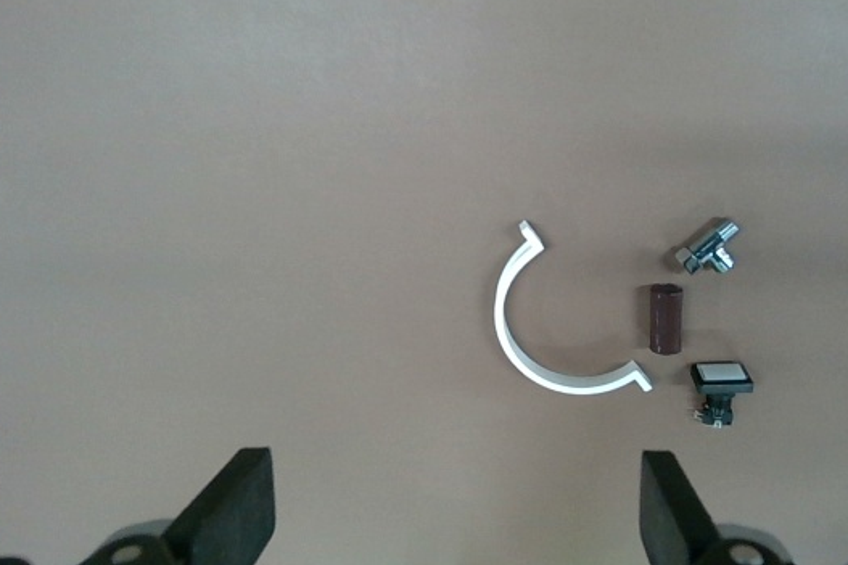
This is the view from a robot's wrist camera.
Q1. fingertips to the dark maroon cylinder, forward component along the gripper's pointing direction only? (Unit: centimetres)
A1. Around 39.9 cm to go.

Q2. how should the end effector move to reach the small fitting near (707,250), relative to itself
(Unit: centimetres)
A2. 19.8 cm to the right, 2.7 cm up and 39.6 cm forward to get there.

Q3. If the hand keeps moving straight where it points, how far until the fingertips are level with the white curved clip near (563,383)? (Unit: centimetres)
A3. Looks like 42.5 cm.

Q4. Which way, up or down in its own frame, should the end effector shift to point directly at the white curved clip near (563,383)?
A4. For pointing at the white curved clip near (563,383), the required vertical shift in the gripper's frame is down.

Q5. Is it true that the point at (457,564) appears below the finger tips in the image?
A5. Yes.

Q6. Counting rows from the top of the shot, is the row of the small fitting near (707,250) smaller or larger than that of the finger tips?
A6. The row number is smaller for the small fitting near (707,250).

